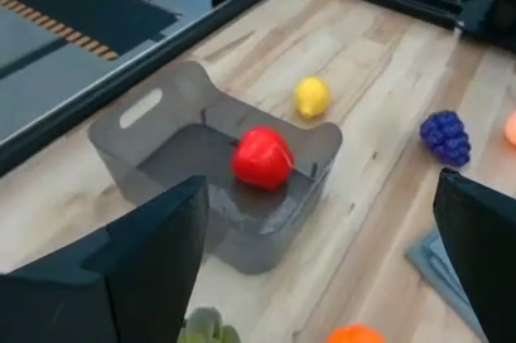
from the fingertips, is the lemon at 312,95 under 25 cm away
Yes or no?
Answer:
No
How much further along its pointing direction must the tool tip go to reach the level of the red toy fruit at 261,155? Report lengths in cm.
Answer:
25.0
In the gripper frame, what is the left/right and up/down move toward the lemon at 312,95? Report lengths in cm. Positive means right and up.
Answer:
2.4, -7.9
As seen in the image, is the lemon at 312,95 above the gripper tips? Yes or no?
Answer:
Yes
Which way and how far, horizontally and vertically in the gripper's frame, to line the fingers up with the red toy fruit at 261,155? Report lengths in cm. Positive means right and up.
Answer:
-3.0, -10.6
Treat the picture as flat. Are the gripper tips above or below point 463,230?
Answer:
Above
